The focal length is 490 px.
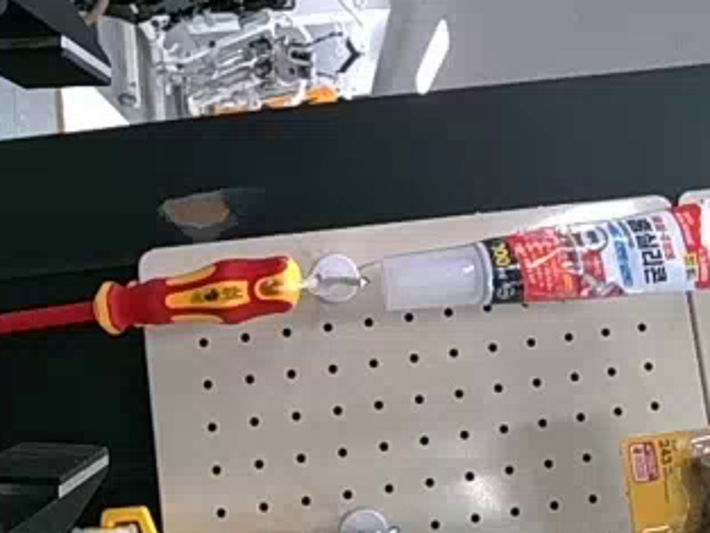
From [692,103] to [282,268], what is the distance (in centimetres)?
38.6

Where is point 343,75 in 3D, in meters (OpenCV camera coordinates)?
(-0.096, -1.580, 4.051)

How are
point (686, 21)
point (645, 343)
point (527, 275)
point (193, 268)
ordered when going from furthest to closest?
point (686, 21)
point (645, 343)
point (193, 268)
point (527, 275)

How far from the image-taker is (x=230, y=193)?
0.371 meters

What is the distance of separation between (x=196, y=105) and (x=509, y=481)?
416.6 cm

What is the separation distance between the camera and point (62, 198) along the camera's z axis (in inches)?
14.09

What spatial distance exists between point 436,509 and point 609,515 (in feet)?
0.414

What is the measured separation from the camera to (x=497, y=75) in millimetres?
3416

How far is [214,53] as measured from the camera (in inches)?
155.53

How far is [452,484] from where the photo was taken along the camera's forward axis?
34.6 cm

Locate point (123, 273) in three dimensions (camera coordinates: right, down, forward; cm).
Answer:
(-16.8, 0.5, 35.3)

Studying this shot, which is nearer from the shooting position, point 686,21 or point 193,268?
point 193,268

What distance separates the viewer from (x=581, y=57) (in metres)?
3.225

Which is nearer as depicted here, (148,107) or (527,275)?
(527,275)

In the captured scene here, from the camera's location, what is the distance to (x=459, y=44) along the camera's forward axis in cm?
349.5

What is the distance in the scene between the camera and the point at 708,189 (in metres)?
0.401

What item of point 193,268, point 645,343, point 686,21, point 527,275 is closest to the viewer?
point 527,275

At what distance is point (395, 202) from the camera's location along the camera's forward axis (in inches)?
15.02

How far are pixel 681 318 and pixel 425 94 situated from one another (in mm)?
261

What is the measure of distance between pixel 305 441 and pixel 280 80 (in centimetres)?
409.1

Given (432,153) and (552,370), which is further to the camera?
(432,153)

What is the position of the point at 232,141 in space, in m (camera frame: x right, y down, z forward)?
(-0.095, -0.096, 0.376)

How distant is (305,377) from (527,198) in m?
0.222
